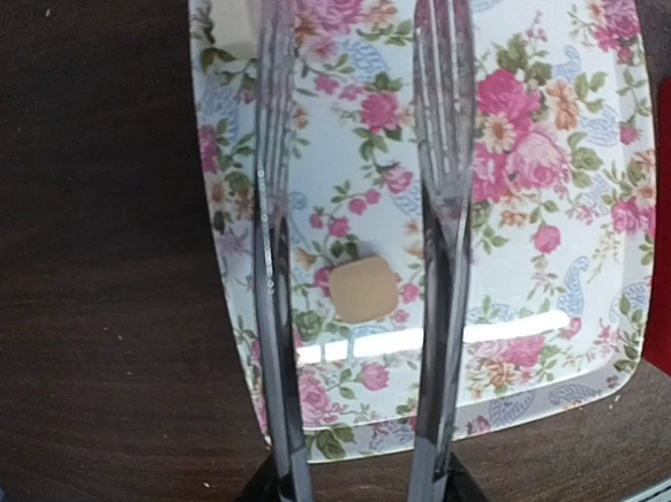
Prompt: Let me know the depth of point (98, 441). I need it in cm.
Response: Roughly 18.6 cm.

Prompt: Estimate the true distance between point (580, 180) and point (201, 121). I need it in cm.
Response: About 17.3 cm, straight-line.

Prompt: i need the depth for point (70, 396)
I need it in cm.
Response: Roughly 18.0 cm.

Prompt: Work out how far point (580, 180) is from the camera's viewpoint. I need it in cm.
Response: Close to 16.2 cm.

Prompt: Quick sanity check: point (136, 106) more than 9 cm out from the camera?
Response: Yep.

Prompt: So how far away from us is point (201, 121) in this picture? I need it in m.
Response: The depth is 0.139 m.

